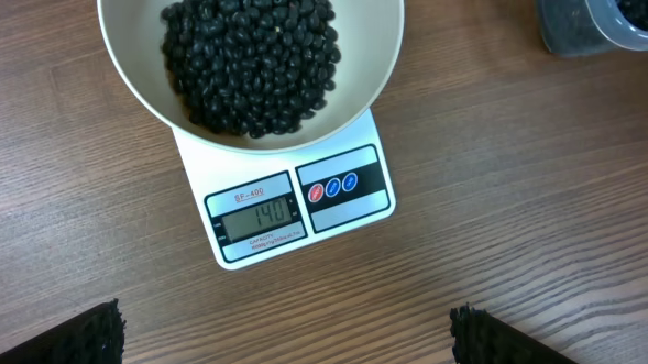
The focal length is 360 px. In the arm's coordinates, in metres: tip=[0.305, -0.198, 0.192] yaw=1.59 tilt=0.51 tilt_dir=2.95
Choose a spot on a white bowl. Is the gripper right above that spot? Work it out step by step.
White bowl: pixel (368, 23)
Going straight down, the gripper lands at: (268, 250)
Error right in the picture ≈ 0.062 m
Error up in the picture ≈ 0.156 m
Picture right, in the arm's axes = (cos(yaw), sin(yaw)) = (cos(1.59), sin(1.59)) = (-0.019, 1.000)
Picture up, in the arm's axes = (-sin(yaw), cos(yaw)) = (-1.000, -0.019)
Move = error right × picture right + error up × picture up = 0.062 × (-0.019, 1.000) + 0.156 × (-1.000, -0.019) = (-0.157, 0.059) m
Goal = tip + move = (0.305, -0.198) + (-0.157, 0.059) = (0.148, -0.139) m
Distance to move = √((-0.157)² + 0.059²) = 0.168 m
Lined up (within 0.02 m)? 0.168 ≥ 0.02, so no
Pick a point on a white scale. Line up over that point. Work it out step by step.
White scale: pixel (279, 201)
Going straight down, the gripper lands at: (268, 250)
Error right in the picture ≈ 0.008 m
Error up in the picture ≈ 0.038 m
Picture right, in the arm's axes = (cos(yaw), sin(yaw)) = (cos(1.59), sin(1.59)) = (-0.019, 1.000)
Picture up, in the arm's axes = (-sin(yaw), cos(yaw)) = (-1.000, -0.019)
Move = error right × picture right + error up × picture up = 0.008 × (-0.019, 1.000) + 0.038 × (-1.000, -0.019) = (-0.038, 0.007) m
Goal = tip + move = (0.305, -0.198) + (-0.038, 0.007) = (0.267, -0.191) m
Distance to move = √((-0.038)² + 0.007²) = 0.039 m
Lined up before the move (within 0.02 m)? 0.039 ≥ 0.02, so no
